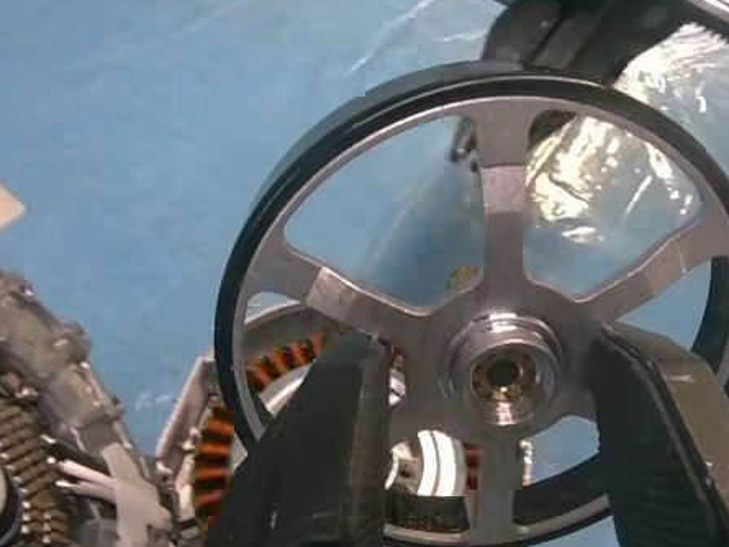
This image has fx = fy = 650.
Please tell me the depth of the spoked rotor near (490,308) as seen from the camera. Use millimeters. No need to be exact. 92
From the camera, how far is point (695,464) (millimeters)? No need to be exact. 58
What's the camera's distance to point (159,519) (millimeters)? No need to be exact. 141
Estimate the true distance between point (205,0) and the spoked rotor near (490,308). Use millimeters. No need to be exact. 317
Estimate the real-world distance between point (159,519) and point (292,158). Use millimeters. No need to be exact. 91
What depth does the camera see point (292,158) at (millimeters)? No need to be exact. 94
